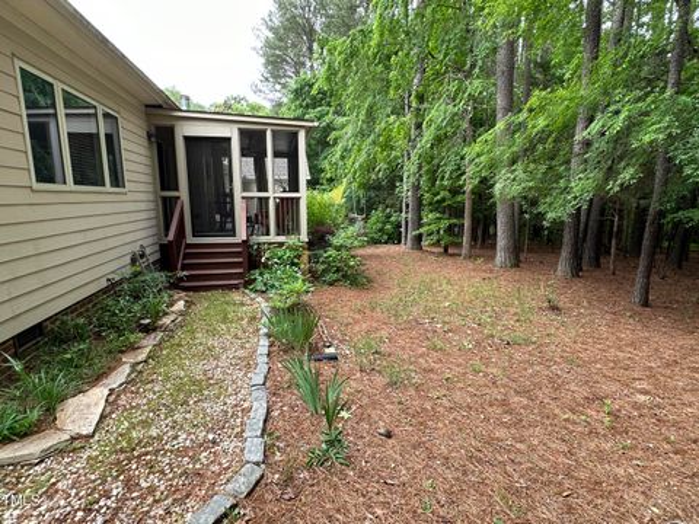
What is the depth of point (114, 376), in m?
2.980
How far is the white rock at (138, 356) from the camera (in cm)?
343.9
